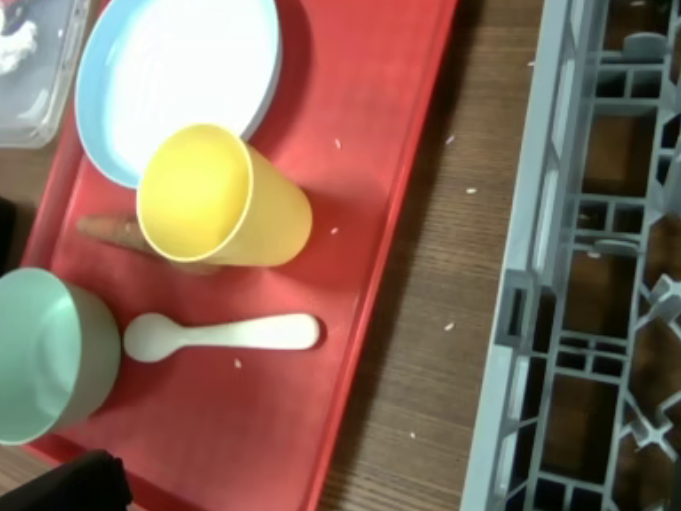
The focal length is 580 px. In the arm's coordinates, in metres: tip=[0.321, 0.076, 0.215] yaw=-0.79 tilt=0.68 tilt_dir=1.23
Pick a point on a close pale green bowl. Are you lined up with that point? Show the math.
Close pale green bowl: at (41, 332)
Spot straight below the gripper: (516, 418)
Error right in the picture ≈ -0.364 m
Error up in the picture ≈ 0.045 m
Picture right, in the arm's axes = (cos(yaw), sin(yaw)) = (cos(-0.79), sin(-0.79)) = (0.704, -0.710)
Picture up, in the arm's axes = (-sin(yaw), cos(yaw)) = (0.710, 0.704)
Move = error right × picture right + error up × picture up = -0.364 × (0.704, -0.710) + 0.045 × (0.710, 0.704) = (-0.224, 0.290) m
Goal = tip + move = (0.321, 0.076) + (-0.224, 0.290) = (0.097, 0.366) m
Length of the move = √((-0.224)² + 0.290²) = 0.366 m
Lined up (within 0.02 m)? 0.366 ≥ 0.02, so no
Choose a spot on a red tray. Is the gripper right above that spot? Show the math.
Red tray: at (219, 430)
Spot straight below the gripper: (516, 418)
Error right in the picture ≈ -0.203 m
Error up in the picture ≈ -0.020 m
Picture right, in the arm's axes = (cos(yaw), sin(yaw)) = (cos(-0.79), sin(-0.79)) = (0.704, -0.710)
Picture up, in the arm's axes = (-sin(yaw), cos(yaw)) = (0.710, 0.704)
Move = error right × picture right + error up × picture up = -0.203 × (0.704, -0.710) + (-0.020) × (0.710, 0.704) = (-0.157, 0.130) m
Goal = tip + move = (0.321, 0.076) + (-0.157, 0.130) = (0.164, 0.206) m
Length of the move = √((-0.157)² + 0.130²) = 0.204 m
Lined up (within 0.02 m)? 0.204 ≥ 0.02, so no
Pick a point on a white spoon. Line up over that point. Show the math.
White spoon: at (156, 336)
Spot straight below the gripper: (516, 418)
Error right in the picture ≈ -0.250 m
Error up in the picture ≈ 0.041 m
Picture right, in the arm's axes = (cos(yaw), sin(yaw)) = (cos(-0.79), sin(-0.79)) = (0.704, -0.710)
Picture up, in the arm's axes = (-sin(yaw), cos(yaw)) = (0.710, 0.704)
Move = error right × picture right + error up × picture up = -0.250 × (0.704, -0.710) + 0.041 × (0.710, 0.704) = (-0.147, 0.206) m
Goal = tip + move = (0.321, 0.076) + (-0.147, 0.206) = (0.174, 0.282) m
Length of the move = √((-0.147)² + 0.206²) = 0.253 m
Already lined up (within 0.02 m)? 0.253 ≥ 0.02, so no
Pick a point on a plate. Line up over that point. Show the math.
Plate: at (180, 64)
Spot straight below the gripper: (516, 418)
Error right in the picture ≈ -0.251 m
Error up in the picture ≈ 0.244 m
Picture right, in the arm's axes = (cos(yaw), sin(yaw)) = (cos(-0.79), sin(-0.79)) = (0.704, -0.710)
Picture up, in the arm's axes = (-sin(yaw), cos(yaw)) = (0.710, 0.704)
Move = error right × picture right + error up × picture up = -0.251 × (0.704, -0.710) + 0.244 × (0.710, 0.704) = (-0.003, 0.350) m
Goal = tip + move = (0.321, 0.076) + (-0.003, 0.350) = (0.318, 0.426) m
Length of the move = √((-0.003)² + 0.350²) = 0.350 m
Already lined up (within 0.02 m)? 0.350 ≥ 0.02, so no
